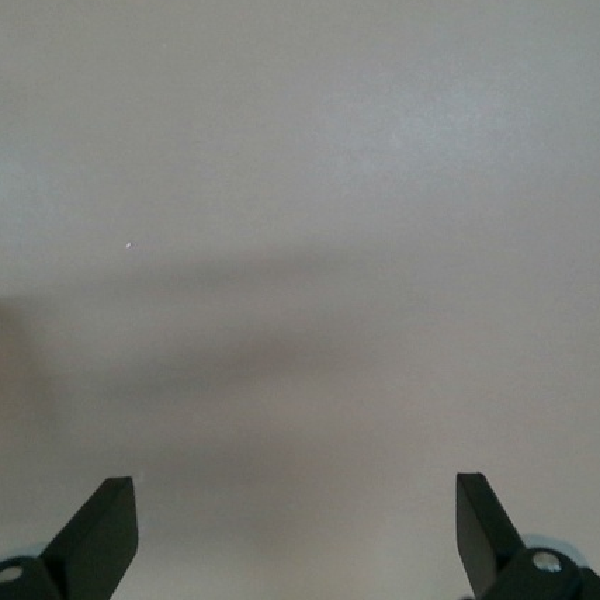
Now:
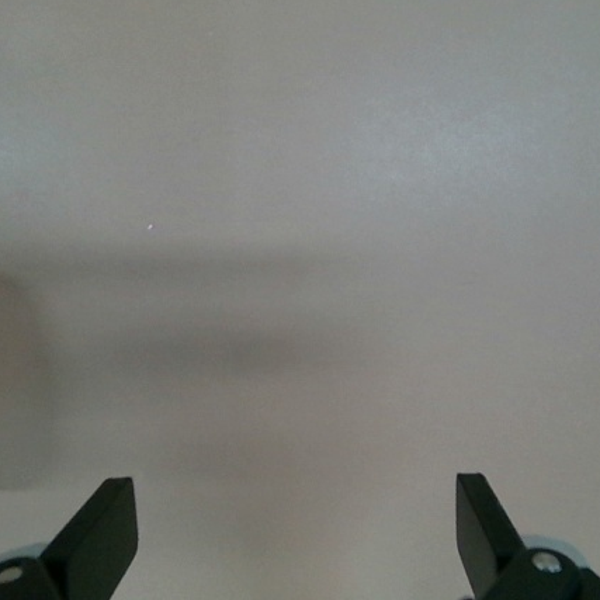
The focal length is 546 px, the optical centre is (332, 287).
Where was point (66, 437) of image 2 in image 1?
[71, 463]
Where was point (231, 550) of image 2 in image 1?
[246, 558]
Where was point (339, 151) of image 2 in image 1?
[306, 148]
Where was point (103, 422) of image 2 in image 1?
[105, 444]
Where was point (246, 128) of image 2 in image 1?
[212, 136]
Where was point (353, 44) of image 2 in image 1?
[308, 39]
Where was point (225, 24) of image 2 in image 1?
[178, 35]
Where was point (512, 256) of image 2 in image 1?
[493, 234]
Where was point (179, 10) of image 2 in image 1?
[131, 26]
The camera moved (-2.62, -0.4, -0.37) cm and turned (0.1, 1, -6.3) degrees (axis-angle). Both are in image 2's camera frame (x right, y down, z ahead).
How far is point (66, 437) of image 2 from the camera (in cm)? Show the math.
Match in image 1: (71, 463)
Lens distortion: small
With the camera's turn undone = (71, 463) rotated by (-0.1, -1, 6.3) degrees = (41, 435)
Parallax in x = 41 - 66 = -25 px
Pixels from centre = 41 - 332 = -291 px
Depth = (focal length · move right - pixels from centre · move ahead) / parallax = (546 · (-2.62) - (-291) · (-0.37)) / (-25) = (-1430.52 - 107.67) / (-25) = -1538.19 / (-25) = 61.5 cm
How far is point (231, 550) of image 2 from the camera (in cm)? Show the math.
Match in image 1: (246, 558)
Lens distortion: small
With the camera's turn undone = (246, 558) rotated by (-0.1, -1, 6.3) degrees = (207, 548)
Parallax in x = 207 - 231 = -24 px
Pixels from centre = 207 - 332 = -125 px
Depth = (focal length · move right - pixels from centre · move ahead) / parallax = (546 · (-2.62) - (-125) · (-0.37)) / (-24) = (-1430.52 - 46.25) / (-24) = -1476.77 / (-24) = 61.5 cm
